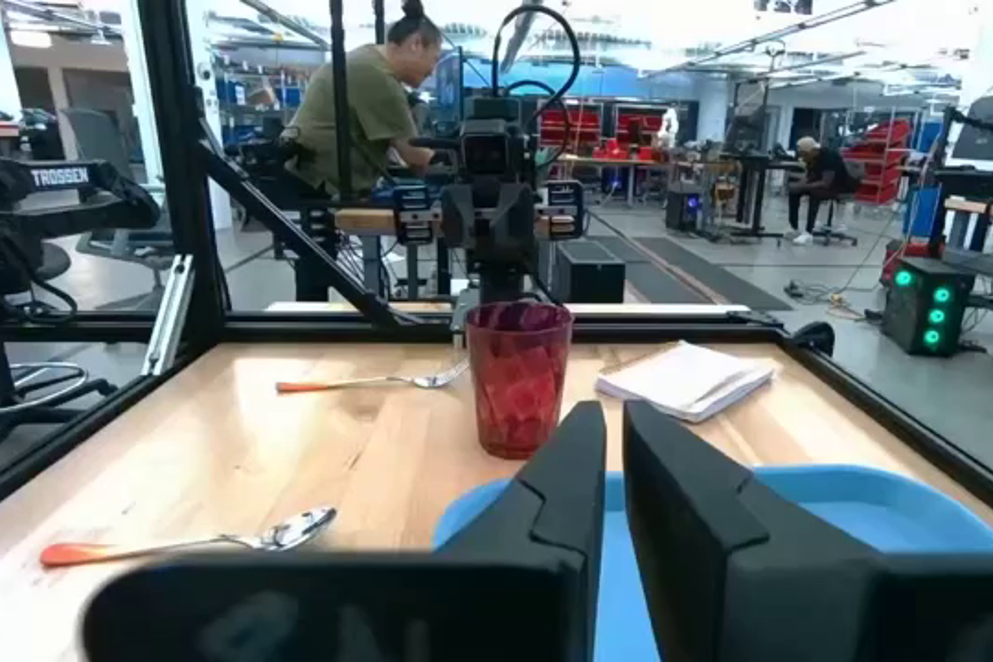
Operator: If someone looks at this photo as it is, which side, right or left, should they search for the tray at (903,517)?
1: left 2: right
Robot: 2
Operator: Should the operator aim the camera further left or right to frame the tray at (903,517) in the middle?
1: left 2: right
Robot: 2
